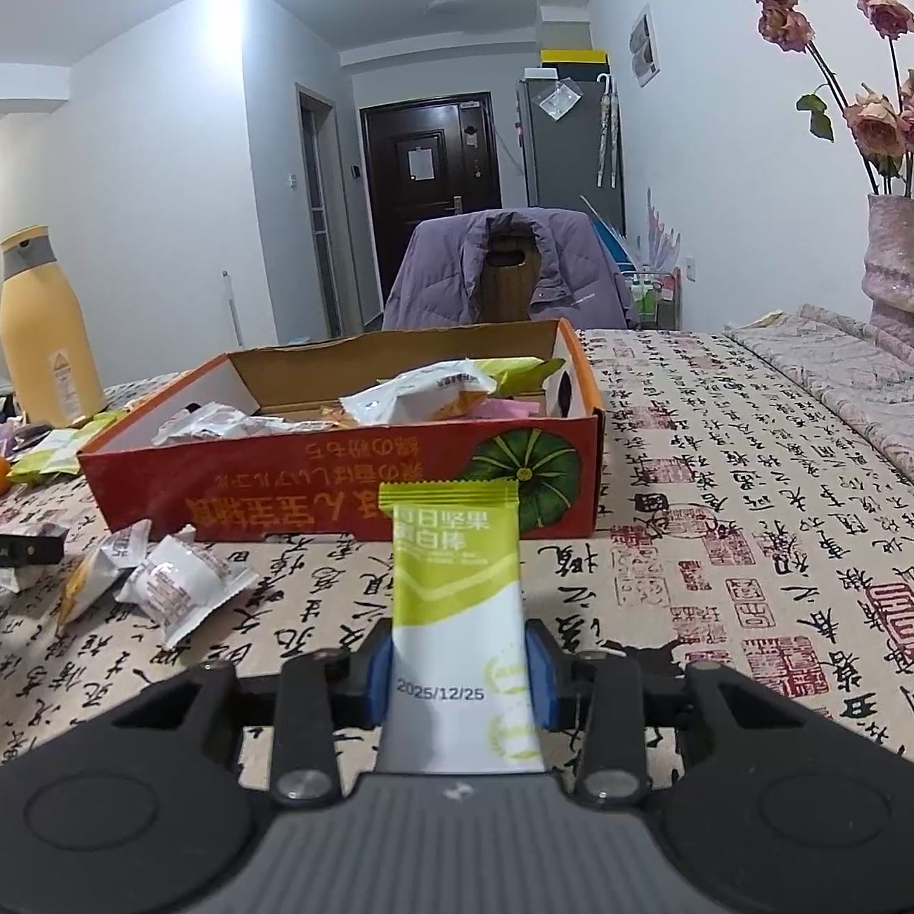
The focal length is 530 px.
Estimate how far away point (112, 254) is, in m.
2.412
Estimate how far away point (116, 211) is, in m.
2.272
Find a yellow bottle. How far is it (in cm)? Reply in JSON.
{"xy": [50, 360], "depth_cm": 54.2}
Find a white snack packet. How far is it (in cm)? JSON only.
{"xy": [436, 391], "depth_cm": 28.1}
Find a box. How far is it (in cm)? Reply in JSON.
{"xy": [316, 480], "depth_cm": 27.1}
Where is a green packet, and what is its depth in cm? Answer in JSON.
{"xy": [460, 702], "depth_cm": 11.5}
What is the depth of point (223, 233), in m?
2.396
